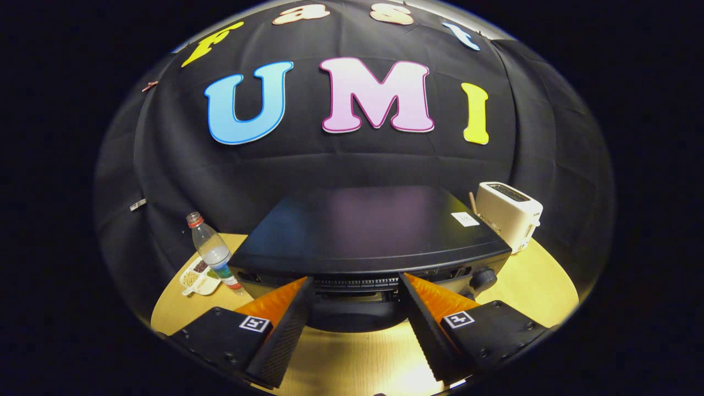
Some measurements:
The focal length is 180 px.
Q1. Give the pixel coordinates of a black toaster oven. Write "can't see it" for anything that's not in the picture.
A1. (368, 228)

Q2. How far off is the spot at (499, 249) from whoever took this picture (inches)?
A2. 6 inches

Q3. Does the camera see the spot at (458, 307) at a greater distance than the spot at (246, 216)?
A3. No

